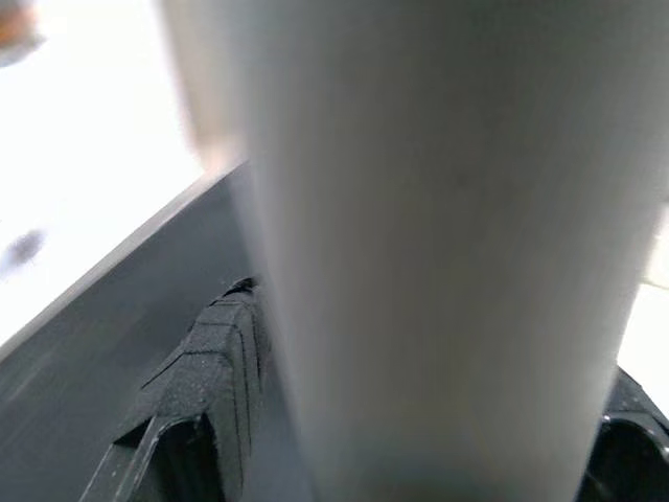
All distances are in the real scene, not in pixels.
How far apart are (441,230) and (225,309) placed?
0.05m

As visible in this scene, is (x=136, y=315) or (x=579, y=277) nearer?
(x=579, y=277)

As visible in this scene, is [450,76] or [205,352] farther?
[205,352]

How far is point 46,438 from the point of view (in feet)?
0.64

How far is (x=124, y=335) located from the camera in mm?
253

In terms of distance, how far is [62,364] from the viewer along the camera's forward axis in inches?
9.29

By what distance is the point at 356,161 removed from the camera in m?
0.04

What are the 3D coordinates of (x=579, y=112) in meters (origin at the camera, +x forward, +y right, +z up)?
(0.038, 0.023, 0.013)

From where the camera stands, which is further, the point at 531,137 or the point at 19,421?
the point at 19,421

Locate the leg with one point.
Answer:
(439, 231)

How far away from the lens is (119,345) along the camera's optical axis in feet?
0.80

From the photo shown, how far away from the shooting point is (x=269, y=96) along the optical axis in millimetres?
46

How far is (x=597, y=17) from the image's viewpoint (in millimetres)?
35

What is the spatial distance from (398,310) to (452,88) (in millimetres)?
25

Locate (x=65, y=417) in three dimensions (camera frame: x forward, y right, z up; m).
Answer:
(0.203, -0.130, -0.083)

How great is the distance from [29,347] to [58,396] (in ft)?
0.19

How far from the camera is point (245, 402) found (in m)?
0.07
